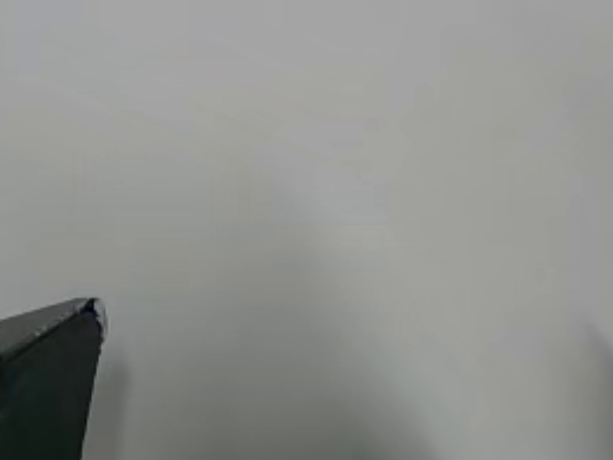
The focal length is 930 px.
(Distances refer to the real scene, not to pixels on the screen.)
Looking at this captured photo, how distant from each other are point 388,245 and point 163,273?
0.113ft

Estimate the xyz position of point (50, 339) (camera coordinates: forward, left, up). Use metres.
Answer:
(0.087, 0.024, -0.010)

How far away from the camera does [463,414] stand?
0.123m

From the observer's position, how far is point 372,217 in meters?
0.146

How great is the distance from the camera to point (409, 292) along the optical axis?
137 millimetres

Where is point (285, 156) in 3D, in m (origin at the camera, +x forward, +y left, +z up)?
(0.154, 0.003, 0.012)

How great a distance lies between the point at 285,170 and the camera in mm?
151

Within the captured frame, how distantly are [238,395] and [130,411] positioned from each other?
14 mm

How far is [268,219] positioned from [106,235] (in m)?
0.024

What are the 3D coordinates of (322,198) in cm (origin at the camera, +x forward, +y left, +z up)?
(14.8, -0.3, 0.5)

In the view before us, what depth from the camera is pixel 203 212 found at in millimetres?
144

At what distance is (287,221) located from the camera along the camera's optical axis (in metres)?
0.144

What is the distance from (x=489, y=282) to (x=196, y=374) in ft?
0.152

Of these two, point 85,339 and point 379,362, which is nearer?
point 85,339

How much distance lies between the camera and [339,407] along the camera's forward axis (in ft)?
0.402

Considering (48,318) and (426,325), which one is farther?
(426,325)

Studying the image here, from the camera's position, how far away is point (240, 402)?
122 millimetres

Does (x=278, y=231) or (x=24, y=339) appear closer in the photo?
(x=24, y=339)

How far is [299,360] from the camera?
0.127 m

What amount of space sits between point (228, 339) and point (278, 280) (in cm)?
1.3
